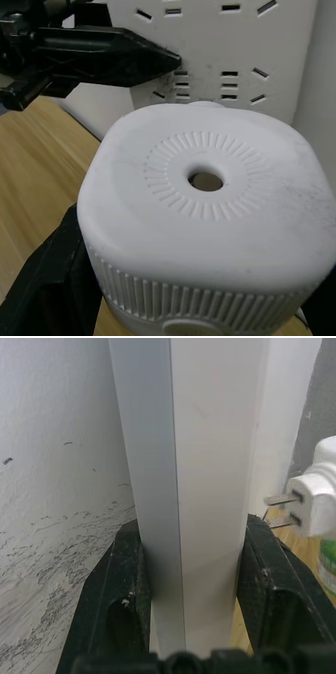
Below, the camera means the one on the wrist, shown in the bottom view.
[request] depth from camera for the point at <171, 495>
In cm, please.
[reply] 6.2
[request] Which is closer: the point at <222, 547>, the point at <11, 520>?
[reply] point at <222, 547>
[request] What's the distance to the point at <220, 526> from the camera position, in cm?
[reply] 6.7
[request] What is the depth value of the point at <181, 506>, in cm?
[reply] 6.2
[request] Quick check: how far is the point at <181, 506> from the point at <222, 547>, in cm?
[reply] 1.7
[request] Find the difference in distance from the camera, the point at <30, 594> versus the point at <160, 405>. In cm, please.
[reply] 5.8
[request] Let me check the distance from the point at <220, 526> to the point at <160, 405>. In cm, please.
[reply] 3.1
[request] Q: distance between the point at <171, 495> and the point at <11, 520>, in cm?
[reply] 6.5
